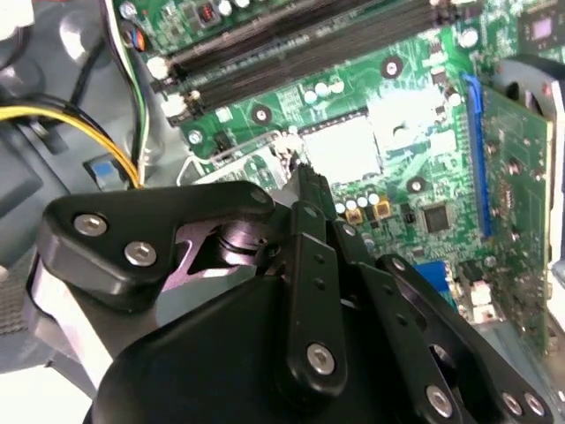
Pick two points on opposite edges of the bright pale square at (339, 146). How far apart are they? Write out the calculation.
True size ≈ 3.8 cm
Edge pixels: (333, 125), (351, 182)
Size in pixels = √((351 - 333)² + (182 - 125)²) = 60 px
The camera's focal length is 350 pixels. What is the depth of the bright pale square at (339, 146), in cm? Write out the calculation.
Distance = focal length · true size / size in pixels = 350 · 3.8 / 60 = 22.2 cm
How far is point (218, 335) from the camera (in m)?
0.066
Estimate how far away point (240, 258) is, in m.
0.112
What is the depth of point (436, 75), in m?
0.183
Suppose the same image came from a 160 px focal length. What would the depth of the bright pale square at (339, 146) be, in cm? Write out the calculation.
Distance = focal length · true size / size in pixels = 160 · 3.8 / 60 = 10.1 cm
